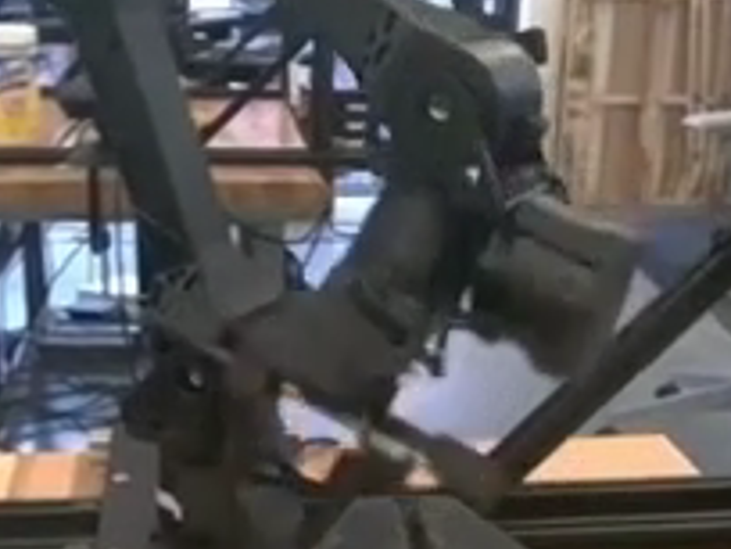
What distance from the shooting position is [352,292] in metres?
0.571

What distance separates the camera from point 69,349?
9.273 ft

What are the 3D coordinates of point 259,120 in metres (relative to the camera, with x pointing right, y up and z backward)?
(-0.202, 0.287, -2.205)

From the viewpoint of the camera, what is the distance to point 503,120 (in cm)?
54.0

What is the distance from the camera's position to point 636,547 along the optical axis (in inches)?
28.60

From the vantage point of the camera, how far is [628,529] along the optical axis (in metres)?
0.728

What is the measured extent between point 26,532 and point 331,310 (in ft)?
0.879

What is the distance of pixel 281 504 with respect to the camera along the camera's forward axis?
2.230ft

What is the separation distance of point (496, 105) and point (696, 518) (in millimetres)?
348

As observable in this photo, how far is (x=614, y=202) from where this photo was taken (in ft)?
17.038

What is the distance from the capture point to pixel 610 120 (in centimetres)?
514.1

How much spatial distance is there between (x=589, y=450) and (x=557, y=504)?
11.1 centimetres

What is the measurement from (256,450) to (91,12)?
26.1 centimetres

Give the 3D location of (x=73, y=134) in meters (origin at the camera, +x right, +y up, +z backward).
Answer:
(-0.507, 0.239, -2.004)

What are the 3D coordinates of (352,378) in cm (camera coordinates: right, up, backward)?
(-0.7, -5.2, -57.1)

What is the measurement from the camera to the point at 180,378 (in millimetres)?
661

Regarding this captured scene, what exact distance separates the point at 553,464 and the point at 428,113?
0.362 metres

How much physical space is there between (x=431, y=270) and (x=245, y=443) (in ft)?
0.583
